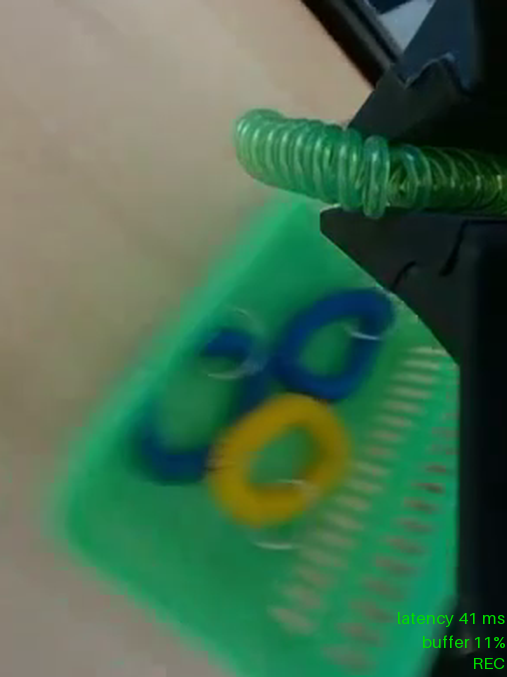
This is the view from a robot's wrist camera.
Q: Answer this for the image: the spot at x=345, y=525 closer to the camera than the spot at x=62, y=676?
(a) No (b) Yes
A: (a) No
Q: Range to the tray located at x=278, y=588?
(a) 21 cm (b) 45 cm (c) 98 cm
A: (a) 21 cm
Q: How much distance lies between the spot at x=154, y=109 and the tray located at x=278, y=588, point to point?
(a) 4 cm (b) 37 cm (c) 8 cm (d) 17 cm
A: (d) 17 cm
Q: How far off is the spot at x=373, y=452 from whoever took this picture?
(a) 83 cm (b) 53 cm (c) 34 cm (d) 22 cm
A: (d) 22 cm
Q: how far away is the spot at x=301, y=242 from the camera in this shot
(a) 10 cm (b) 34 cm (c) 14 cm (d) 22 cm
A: (d) 22 cm
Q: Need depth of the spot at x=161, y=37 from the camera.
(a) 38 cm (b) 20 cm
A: (b) 20 cm
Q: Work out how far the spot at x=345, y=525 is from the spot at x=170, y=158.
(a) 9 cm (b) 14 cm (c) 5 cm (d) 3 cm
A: (b) 14 cm
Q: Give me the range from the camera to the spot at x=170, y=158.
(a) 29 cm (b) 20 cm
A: (b) 20 cm
